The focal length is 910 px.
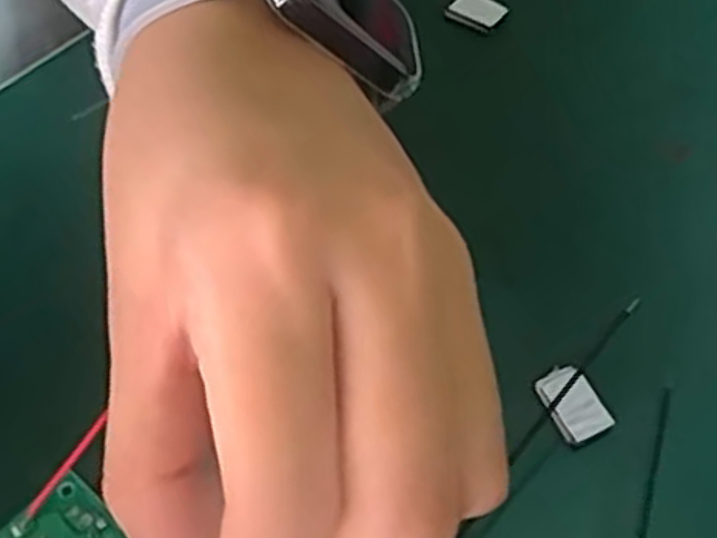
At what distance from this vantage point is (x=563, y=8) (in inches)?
10.85

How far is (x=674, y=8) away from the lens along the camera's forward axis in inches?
10.68

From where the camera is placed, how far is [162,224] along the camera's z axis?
0.151 meters

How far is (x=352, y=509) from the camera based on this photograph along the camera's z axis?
0.138 metres

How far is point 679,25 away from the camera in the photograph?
0.268 metres

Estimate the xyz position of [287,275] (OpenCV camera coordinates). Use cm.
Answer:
(-1.0, 0.1, 13.4)

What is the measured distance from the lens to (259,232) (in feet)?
0.439

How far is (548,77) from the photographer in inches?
10.33

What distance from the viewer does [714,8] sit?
269 millimetres

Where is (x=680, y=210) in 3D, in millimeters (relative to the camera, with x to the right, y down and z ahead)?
(84, -15, 232)

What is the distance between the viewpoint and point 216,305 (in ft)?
0.445

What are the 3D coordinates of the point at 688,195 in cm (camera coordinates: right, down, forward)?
(8.7, -2.0, 23.4)
